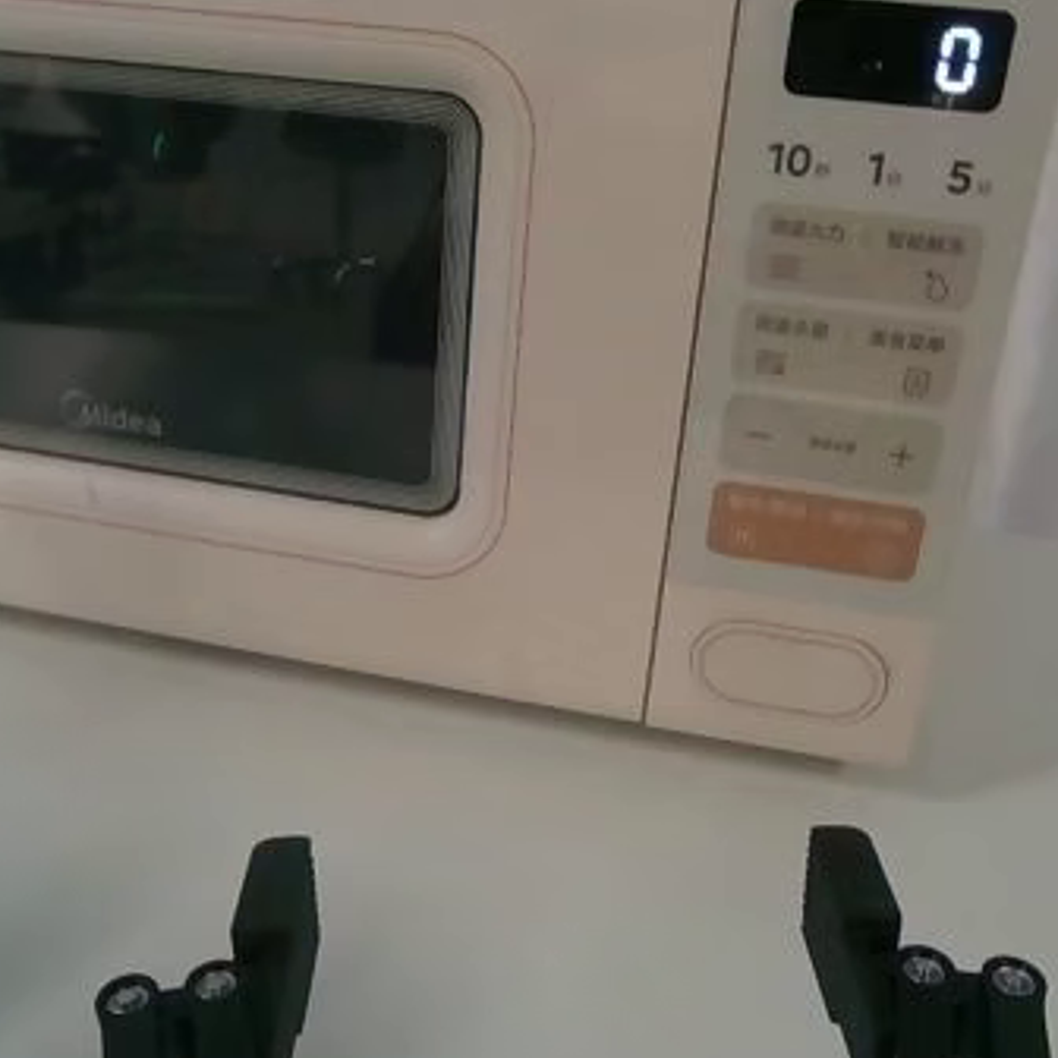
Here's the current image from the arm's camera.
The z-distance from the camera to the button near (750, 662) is 37.1 centimetres.
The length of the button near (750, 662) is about 5.7 centimetres.
